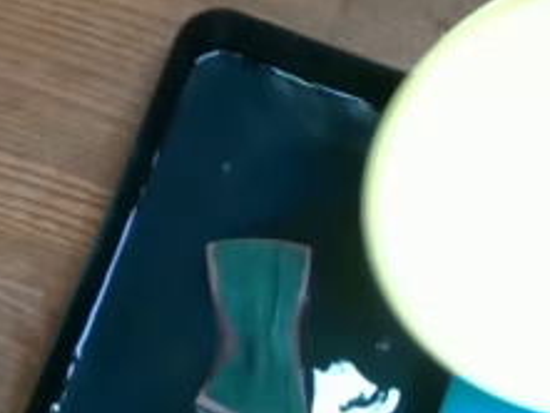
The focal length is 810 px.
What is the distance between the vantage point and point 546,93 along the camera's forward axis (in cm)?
30.6

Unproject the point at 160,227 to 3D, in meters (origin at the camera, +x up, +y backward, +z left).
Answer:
(-0.011, -0.430, 0.062)

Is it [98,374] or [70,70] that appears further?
[70,70]

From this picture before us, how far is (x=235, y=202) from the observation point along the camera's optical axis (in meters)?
0.438

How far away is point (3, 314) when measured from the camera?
0.411 meters

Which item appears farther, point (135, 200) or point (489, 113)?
point (135, 200)

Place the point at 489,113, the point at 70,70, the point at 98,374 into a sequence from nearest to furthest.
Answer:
the point at 489,113 → the point at 98,374 → the point at 70,70

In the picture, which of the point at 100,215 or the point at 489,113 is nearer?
the point at 489,113

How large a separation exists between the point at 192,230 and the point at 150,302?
0.147 ft

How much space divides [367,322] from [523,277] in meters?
0.113

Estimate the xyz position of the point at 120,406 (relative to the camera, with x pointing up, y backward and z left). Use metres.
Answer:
(-0.102, -0.405, 0.079)

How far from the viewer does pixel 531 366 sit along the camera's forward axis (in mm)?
347

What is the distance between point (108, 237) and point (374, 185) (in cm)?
15.5

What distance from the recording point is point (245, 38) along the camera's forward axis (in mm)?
443

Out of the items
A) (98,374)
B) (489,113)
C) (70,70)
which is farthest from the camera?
(70,70)

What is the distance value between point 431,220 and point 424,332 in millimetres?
50

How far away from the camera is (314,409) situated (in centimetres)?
41.7

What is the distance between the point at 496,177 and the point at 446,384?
0.439 feet

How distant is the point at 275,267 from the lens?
43.2cm

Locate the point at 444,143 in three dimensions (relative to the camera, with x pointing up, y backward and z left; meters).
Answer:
(0.024, -0.319, -0.064)

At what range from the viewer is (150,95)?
450 millimetres

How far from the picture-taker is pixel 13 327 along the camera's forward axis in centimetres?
41.0

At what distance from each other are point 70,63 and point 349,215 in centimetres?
17.7
